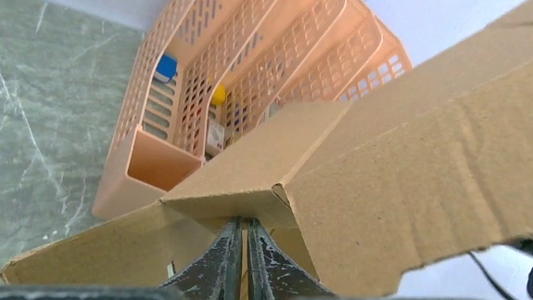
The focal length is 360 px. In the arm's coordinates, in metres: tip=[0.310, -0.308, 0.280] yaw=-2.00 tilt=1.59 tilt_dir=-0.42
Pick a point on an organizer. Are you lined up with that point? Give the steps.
Organizer: pixel (252, 26)
Going straight down, the gripper lands at: (251, 230)
Gap right in the image ≈ 0.056 m
Gap up in the image ≈ 0.369 m
Image right, in the arm's axes = (cos(yaw), sin(yaw)) = (cos(-2.00), sin(-2.00)) = (-0.416, -0.909)
Image up, in the arm's axes = (-sin(yaw), cos(yaw)) = (0.909, -0.416)
Move = gap right × image right + gap up × image up = 0.056 × (-0.416, -0.909) + 0.369 × (0.909, -0.416) = (0.312, -0.204) m
Target = tip + move = (0.310, -0.308) + (0.312, -0.204) = (0.622, -0.512) m
Distance to move = √(0.312² + (-0.204)²) = 0.373 m
Lined up (within 0.02 m)? 0.373 ≥ 0.02, so no
